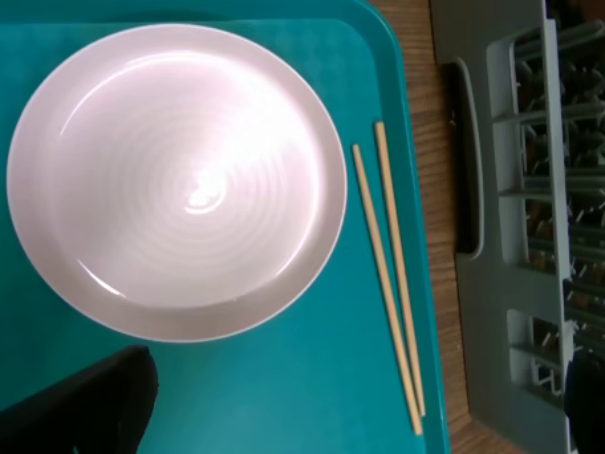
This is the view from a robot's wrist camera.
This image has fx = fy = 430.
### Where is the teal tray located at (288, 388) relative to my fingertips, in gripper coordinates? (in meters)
0.052 m left, then 0.172 m down, then 0.150 m forward.

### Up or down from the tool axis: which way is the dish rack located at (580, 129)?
Down.

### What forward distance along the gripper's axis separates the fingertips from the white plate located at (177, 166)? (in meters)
0.176 m.

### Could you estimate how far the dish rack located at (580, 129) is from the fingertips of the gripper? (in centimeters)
37.2 cm.

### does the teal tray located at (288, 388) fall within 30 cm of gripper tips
Yes.

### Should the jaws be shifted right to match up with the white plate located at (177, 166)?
No.

